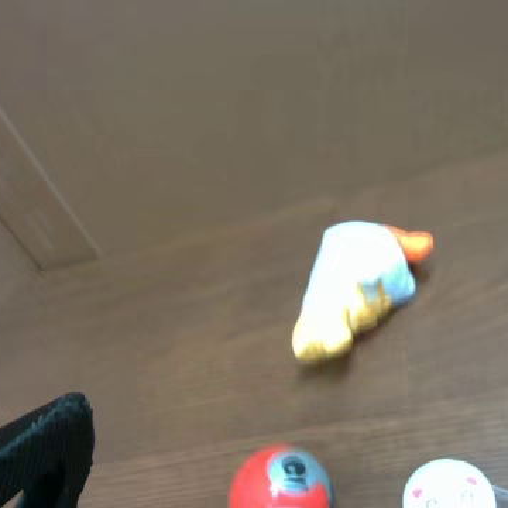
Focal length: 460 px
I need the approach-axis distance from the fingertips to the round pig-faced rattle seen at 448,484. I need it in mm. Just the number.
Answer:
105
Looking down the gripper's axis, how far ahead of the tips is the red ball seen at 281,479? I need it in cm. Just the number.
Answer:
9.4
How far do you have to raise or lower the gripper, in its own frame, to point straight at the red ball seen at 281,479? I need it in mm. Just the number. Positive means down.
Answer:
139
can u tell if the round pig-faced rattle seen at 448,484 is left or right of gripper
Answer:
right
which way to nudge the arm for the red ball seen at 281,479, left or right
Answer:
left
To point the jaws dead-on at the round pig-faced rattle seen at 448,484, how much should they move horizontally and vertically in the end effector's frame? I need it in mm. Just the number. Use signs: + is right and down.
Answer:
(74, 158)
